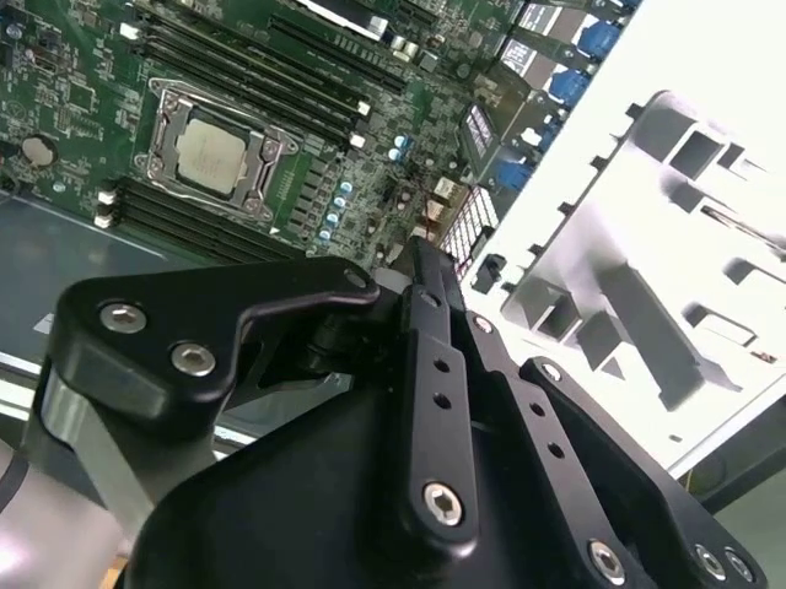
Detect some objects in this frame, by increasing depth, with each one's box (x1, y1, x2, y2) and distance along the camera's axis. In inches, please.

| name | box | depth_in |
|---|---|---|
| metal server chassis | [463, 0, 786, 477] | 12.2 |
| green motherboard | [0, 0, 524, 269] | 12.8 |

